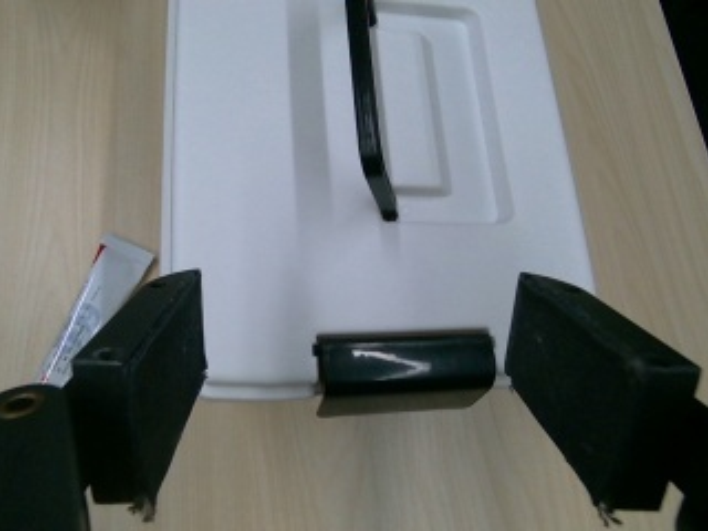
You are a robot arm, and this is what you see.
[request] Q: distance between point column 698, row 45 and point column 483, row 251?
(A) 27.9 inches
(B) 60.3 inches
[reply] (B)
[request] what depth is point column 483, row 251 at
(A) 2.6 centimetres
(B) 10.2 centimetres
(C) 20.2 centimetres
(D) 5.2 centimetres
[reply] (C)
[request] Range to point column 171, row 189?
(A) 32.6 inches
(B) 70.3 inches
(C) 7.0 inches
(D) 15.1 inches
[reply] (C)
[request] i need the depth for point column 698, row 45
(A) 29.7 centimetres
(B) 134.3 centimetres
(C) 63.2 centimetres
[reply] (B)
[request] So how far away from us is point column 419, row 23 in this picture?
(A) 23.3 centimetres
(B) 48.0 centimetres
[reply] (A)
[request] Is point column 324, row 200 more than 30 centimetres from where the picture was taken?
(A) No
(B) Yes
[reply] (A)
